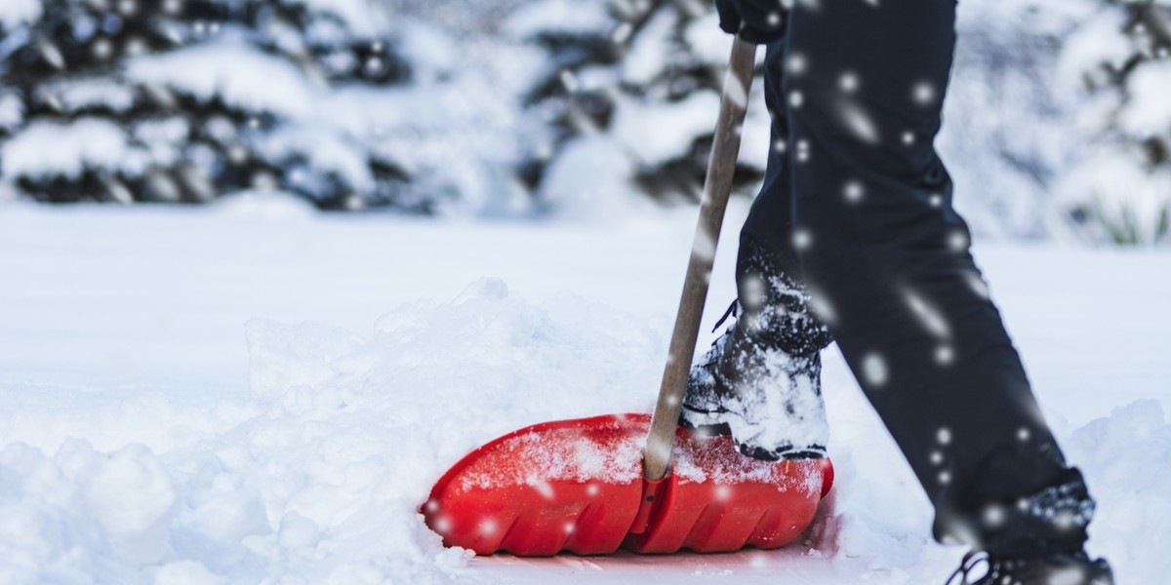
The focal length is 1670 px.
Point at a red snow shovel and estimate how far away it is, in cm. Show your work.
Position in the image: (636, 449)
Edge pixels: (548, 555), (751, 46)
Apparent size = sqrt((751 - 548)**2 + (555 - 46)**2) = 548 px
Physical size ~ 68.0 cm
Distance from the camera = focal length * physical size / apparent size = 1670 * 68.0 / 548 = 207.2 cm
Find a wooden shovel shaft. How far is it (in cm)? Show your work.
Position in the image: (699, 258)
Edge pixels: (654, 480), (748, 45)
Apparent size = sqrt((748 - 654)**2 + (480 - 45)**2) = 445 px
Physical size ~ 52.2 cm
Distance from the camera = focal length * physical size / apparent size = 1670 * 52.2 / 445 = 195.9 cm
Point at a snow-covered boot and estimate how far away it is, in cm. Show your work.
Position in the image: (763, 369)
Edge pixels: (761, 457), (766, 256)
Apparent size = sqrt((766 - 761)**2 + (457 - 256)**2) = 201 px
Physical size ~ 24.9 cm
Distance from the camera = focal length * physical size / apparent size = 1670 * 24.9 / 201 = 206.9 cm
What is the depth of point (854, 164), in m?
1.694
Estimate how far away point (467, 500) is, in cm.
202.0
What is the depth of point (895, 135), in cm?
168.5
